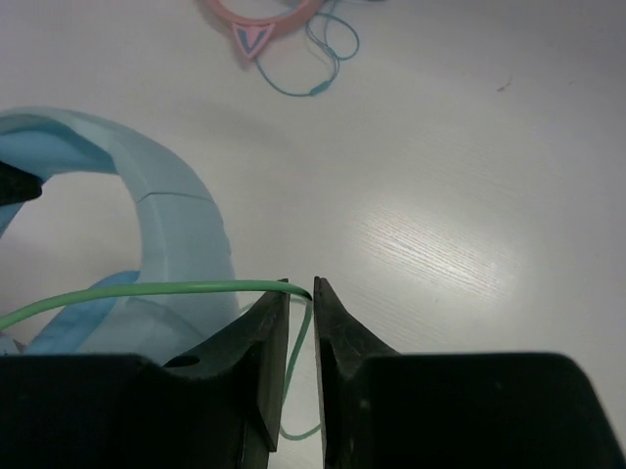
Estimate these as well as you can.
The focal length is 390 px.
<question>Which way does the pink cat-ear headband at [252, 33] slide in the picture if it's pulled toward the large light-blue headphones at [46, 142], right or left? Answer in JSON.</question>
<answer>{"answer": "left"}</answer>
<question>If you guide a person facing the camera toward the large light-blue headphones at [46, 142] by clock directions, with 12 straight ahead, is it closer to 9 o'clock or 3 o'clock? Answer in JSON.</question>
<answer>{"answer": "3 o'clock"}</answer>
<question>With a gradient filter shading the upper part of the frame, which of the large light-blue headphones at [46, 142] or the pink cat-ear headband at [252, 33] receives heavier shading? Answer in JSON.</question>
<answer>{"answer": "the pink cat-ear headband"}</answer>
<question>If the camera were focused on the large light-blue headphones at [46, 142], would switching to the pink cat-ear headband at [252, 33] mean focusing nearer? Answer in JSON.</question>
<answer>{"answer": "no"}</answer>
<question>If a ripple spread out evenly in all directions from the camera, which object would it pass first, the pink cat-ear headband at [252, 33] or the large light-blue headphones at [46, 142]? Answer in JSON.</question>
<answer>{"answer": "the large light-blue headphones"}</answer>
